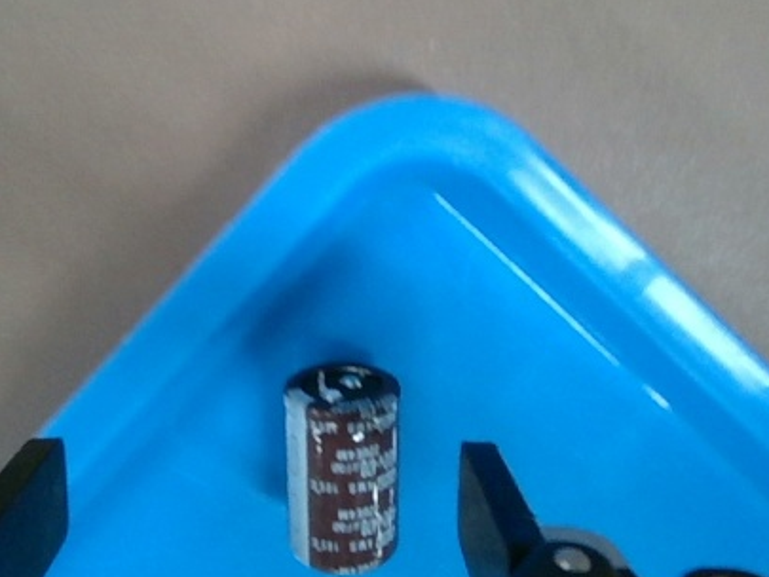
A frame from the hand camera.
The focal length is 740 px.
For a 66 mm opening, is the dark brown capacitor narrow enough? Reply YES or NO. YES
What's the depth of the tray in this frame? 164 mm
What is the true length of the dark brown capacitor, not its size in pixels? 52 mm
